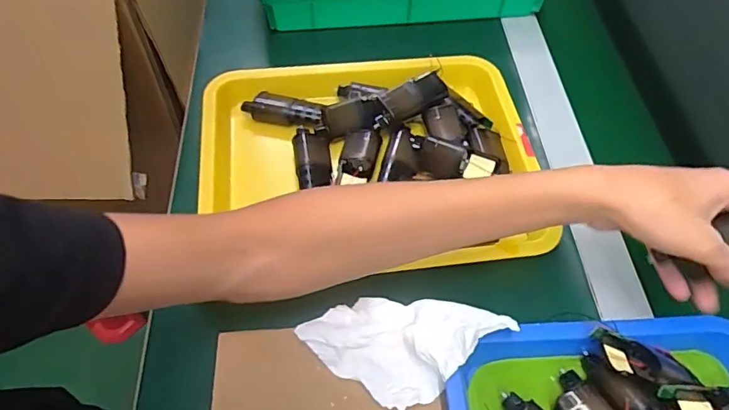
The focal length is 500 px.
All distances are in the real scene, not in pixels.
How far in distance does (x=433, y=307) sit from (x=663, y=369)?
0.579 feet

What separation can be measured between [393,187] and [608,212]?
0.141m

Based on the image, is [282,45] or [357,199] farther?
[282,45]

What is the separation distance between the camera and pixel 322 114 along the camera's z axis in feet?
1.769

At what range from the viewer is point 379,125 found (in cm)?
53.4

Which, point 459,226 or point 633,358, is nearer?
point 459,226

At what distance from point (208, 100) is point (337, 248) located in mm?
301

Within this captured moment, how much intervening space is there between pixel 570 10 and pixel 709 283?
1.126 metres

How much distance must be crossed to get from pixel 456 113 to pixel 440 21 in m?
0.199

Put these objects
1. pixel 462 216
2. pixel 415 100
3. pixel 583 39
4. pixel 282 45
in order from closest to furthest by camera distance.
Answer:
1. pixel 462 216
2. pixel 415 100
3. pixel 282 45
4. pixel 583 39

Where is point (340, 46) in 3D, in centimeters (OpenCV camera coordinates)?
(-3.2, -21.7, 68.8)

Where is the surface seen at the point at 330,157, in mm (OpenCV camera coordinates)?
(-36, -51, 537)

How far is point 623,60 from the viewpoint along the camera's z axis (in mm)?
1414

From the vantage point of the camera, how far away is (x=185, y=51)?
0.919 metres

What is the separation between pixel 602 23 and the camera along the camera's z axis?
1334 millimetres

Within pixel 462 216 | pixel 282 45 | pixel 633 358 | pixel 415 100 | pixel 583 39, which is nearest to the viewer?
pixel 462 216

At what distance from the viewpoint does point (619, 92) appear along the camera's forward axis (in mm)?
1475

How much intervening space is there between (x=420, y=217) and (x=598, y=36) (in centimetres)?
126.9

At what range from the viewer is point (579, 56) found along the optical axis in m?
1.413

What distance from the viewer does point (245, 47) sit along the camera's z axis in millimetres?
675

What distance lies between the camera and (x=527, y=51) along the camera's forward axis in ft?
2.262

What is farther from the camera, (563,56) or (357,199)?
(563,56)

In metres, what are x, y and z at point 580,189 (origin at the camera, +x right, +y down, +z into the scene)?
(0.139, -0.010, 0.324)
